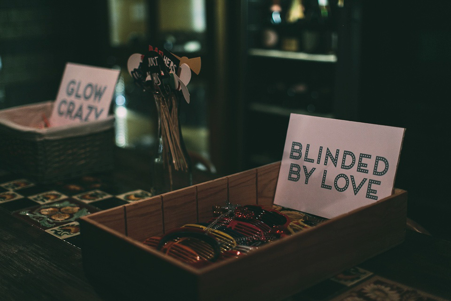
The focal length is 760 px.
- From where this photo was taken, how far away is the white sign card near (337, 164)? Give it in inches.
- approx. 44.8 inches
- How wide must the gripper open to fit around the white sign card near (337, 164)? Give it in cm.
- approx. 18.7 centimeters
